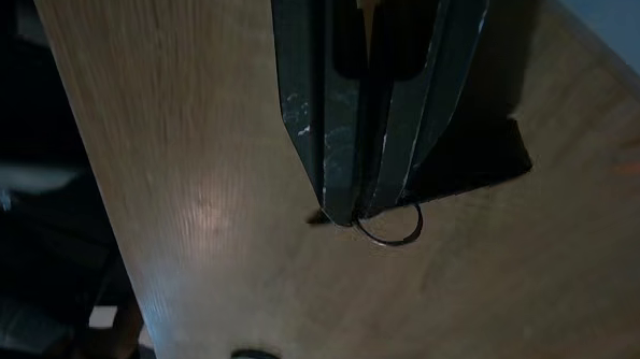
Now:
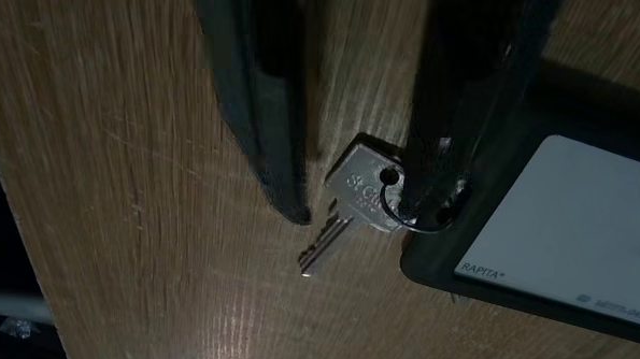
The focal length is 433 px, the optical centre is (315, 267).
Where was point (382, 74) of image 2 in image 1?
out of view
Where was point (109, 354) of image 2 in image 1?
[133, 175]
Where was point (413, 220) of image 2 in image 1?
moved
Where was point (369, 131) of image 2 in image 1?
out of view
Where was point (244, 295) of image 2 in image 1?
[245, 113]
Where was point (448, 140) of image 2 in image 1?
on the gripper
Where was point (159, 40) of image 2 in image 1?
out of view
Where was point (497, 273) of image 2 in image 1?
moved
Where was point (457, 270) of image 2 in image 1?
moved
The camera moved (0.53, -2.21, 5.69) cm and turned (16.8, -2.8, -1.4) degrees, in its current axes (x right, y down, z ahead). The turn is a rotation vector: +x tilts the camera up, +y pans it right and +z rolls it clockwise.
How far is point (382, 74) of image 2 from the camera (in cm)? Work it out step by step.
Match in image 1: out of view, so can't triangulate
Estimated depth ≈ 10.4 cm
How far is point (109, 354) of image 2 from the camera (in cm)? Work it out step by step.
Match in image 1: (133, 175)
Lens distortion: small
Corrected for the turn = (133, 175) rotated by (-16.8, 2.8, 1.4) degrees = (161, 300)
Parallax in y = 300 - 354 = -54 px
Pixels from centre = 300 - 267 = 33 px
Depth = (focal length × move down - pixels from centre × move ahead) / parallax = (433 × (-2.21) - 33 × 5.69) / (-54) = (-956.93 - 187.77) / (-54) = -1144.7 / (-54) = 21.2 cm
